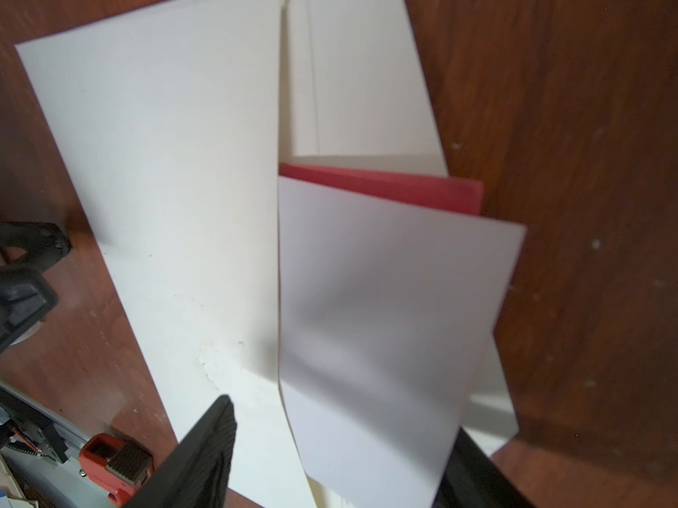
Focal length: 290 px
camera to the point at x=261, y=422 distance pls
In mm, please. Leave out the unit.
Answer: 132
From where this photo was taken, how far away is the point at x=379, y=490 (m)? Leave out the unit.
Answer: 0.093
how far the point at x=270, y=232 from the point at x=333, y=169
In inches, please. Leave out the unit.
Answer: 1.0
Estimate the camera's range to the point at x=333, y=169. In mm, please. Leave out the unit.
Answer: 71
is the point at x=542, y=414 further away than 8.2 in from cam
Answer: no
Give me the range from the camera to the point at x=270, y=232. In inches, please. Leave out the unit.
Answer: 3.3
